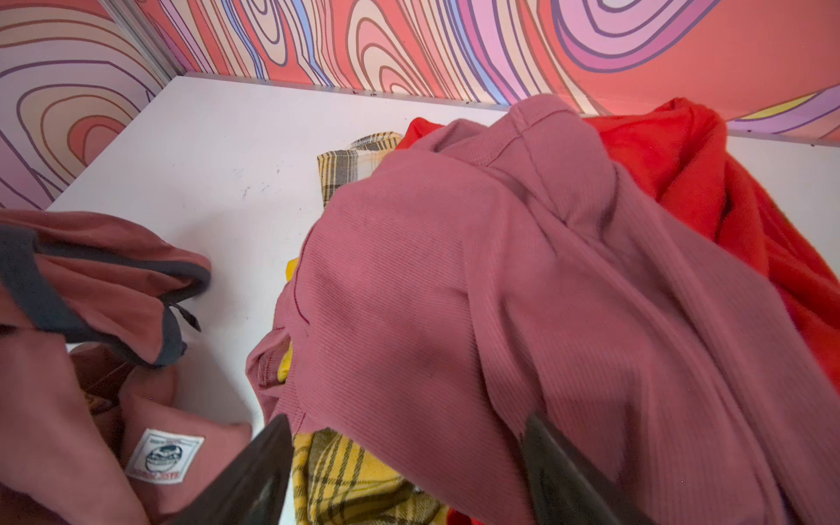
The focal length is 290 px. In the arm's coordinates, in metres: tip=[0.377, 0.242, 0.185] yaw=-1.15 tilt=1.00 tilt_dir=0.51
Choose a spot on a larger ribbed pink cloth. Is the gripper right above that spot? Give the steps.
Larger ribbed pink cloth: pixel (497, 288)
Spot straight below the gripper: (414, 432)
Offset right in the picture ~ 0.038 m
Offset up in the picture ~ 0.045 m
Picture right, in the arm's axes = (cos(yaw), sin(yaw)) = (cos(-1.15), sin(-1.15)) = (0.408, -0.913)
Picture up, in the arm's axes = (-sin(yaw), cos(yaw)) = (0.913, 0.408)
Move = offset right * picture right + offset up * picture up = 0.038 * (0.408, -0.913) + 0.045 * (0.913, 0.408) = (0.057, -0.016) m
Goal = tip + move = (0.377, 0.242) + (0.057, -0.016) = (0.434, 0.226) m
Length of the move = sqrt(0.057**2 + (-0.016)**2) = 0.059 m
Lined up (within 0.02 m)? 0.059 >= 0.02, so no
